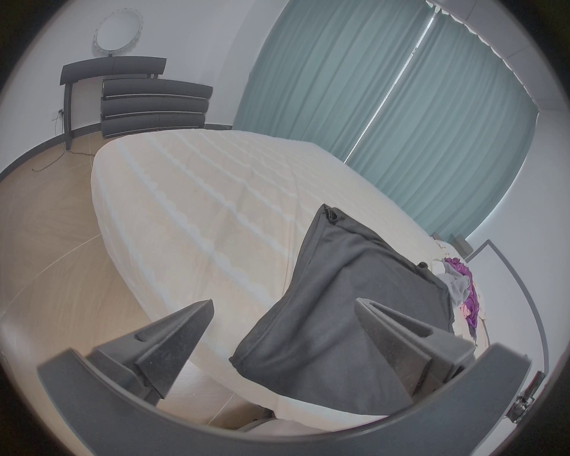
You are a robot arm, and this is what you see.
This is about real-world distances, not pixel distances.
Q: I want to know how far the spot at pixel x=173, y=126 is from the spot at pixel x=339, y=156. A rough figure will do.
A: 187 centimetres
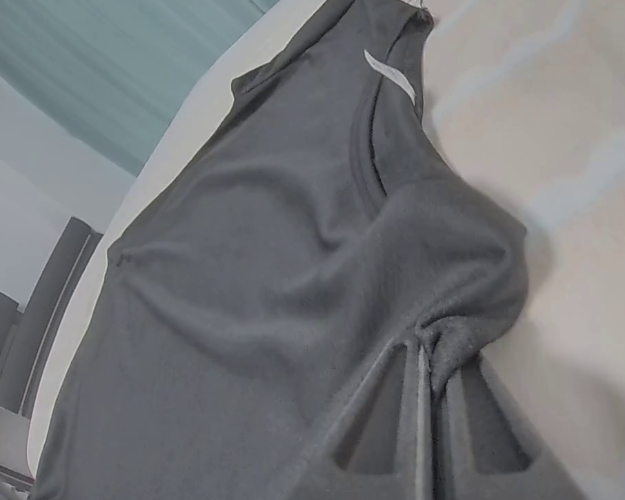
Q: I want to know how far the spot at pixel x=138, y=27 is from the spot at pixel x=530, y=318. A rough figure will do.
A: 217 centimetres
